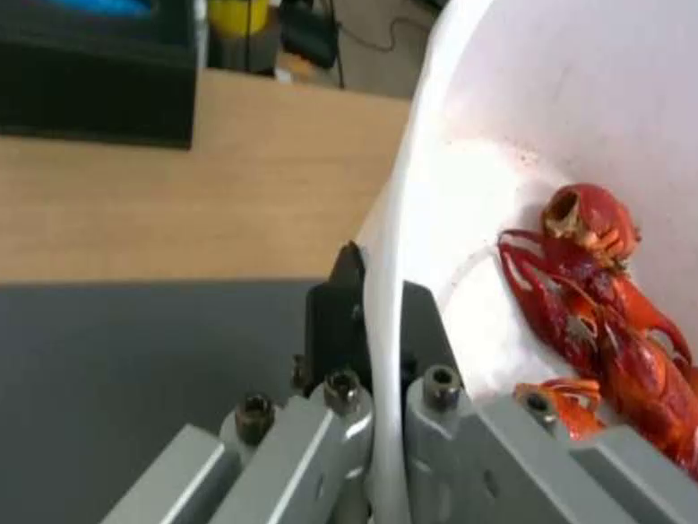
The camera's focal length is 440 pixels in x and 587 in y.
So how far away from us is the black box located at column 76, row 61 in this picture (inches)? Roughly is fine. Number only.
15
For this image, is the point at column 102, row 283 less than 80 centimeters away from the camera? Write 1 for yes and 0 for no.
1
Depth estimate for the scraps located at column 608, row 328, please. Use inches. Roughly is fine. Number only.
8
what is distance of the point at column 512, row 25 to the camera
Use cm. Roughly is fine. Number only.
17
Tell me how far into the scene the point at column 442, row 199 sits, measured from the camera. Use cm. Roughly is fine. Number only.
20
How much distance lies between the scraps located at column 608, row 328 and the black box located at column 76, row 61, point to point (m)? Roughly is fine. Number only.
0.44
